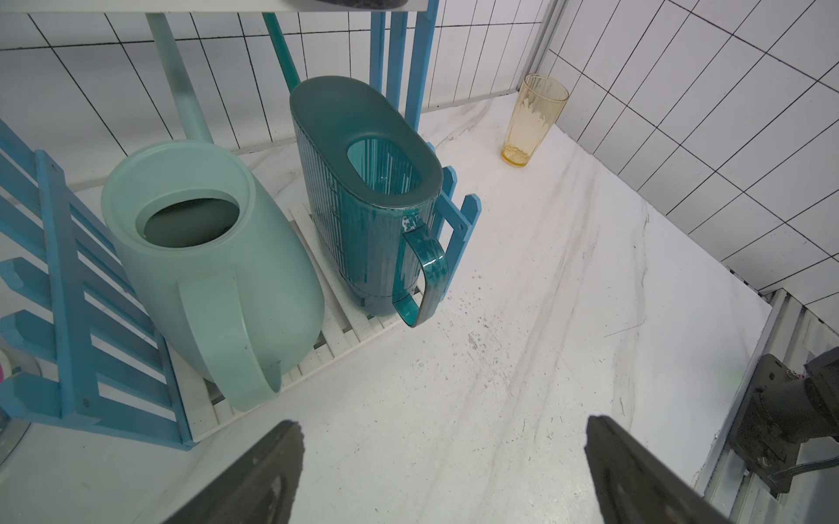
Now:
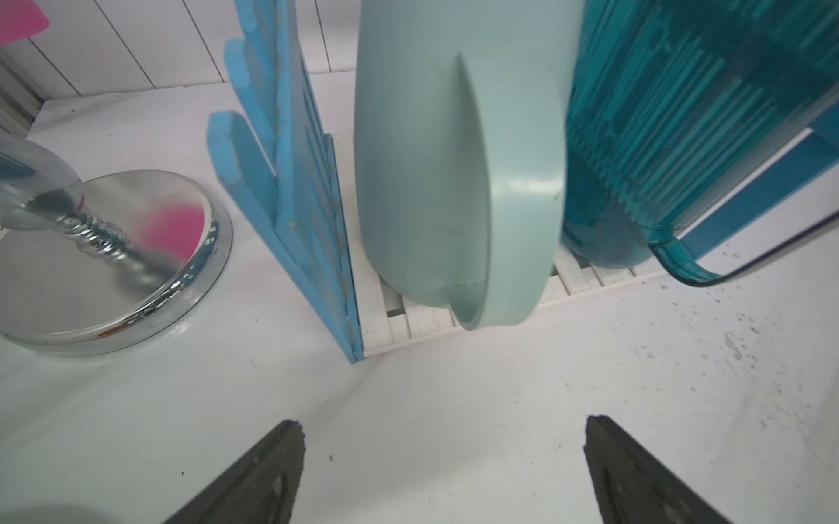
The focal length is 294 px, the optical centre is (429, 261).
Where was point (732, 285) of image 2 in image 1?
[475, 298]
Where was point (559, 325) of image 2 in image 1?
[358, 362]
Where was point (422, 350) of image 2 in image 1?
[250, 418]
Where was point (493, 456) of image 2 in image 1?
[310, 476]
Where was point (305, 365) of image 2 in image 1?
[141, 468]
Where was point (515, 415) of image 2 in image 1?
[326, 440]
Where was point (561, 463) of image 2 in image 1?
[358, 461]
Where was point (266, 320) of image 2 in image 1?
[95, 443]
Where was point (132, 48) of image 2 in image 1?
out of view
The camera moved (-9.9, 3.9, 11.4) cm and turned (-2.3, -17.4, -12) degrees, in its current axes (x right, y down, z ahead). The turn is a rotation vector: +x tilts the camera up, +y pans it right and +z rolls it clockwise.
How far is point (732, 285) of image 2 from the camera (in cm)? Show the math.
Same point in image 1: (475, 298)
Lens distortion: small
Without the rotation = (475, 298) rotated by (2.3, 17.4, 12) degrees = (564, 309)
Disparity in x = 564 - 732 = -168 px
Pixels from centre = 564 - 429 = 135 px
Depth = (focal length · move right - pixels from centre · move ahead) / disparity = (294 · (-9.9) - 135 · 11.4) / (-168) = (-2910.6 - 1539) / (-168) = -4449.6 / (-168) = 26.5 cm
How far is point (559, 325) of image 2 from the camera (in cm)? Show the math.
Same point in image 1: (358, 362)
Lens distortion: small
Without the rotation = (358, 362) rotated by (2.3, 17.4, 12) degrees = (431, 339)
Disparity in x = 431 - 559 = -128 px
Pixels from centre = 431 - 429 = 2 px
Depth = (focal length · move right - pixels from centre · move ahead) / disparity = (294 · (-9.9) - 2 · 11.4) / (-128) = (-2910.6 - 22.8) / (-128) = -2933.4 / (-128) = 22.9 cm
